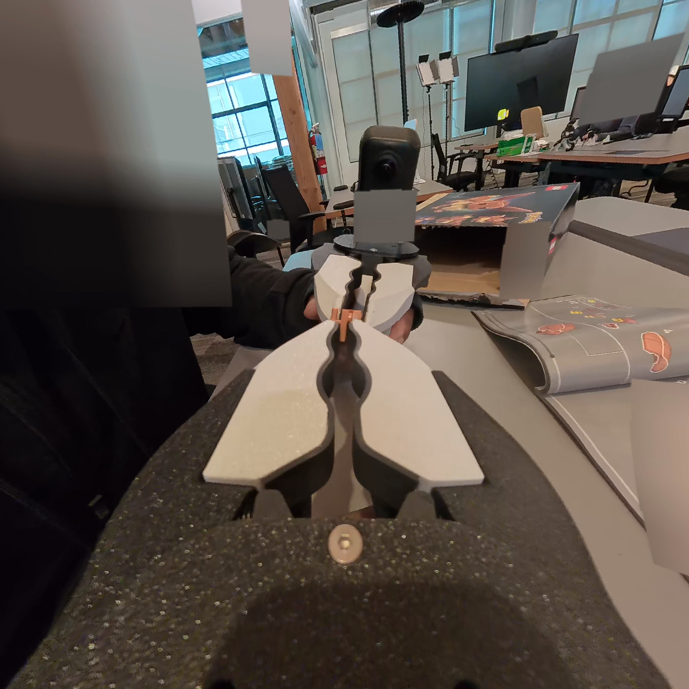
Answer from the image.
> Quick one: how much further out is the spot at pixel <638, 174> than the spot at pixel <158, 355>?
148.4 centimeters.
> Let me check the distance from the spot at pixel <638, 174> to the spot at pixel <187, 378>.
266.8 centimeters.
> between the spot at pixel <518, 206> and the spot at pixel <226, 524> which is further from camera
The spot at pixel <518, 206>.
> The spot at pixel <231, 68> — depth?
429.1 centimeters.
> At what distance from the camera does the spot at pixel <187, 378> appear?
31.3 centimeters.
> So how far away from us is the spot at pixel <350, 405> in this picture?
27.2 centimeters.
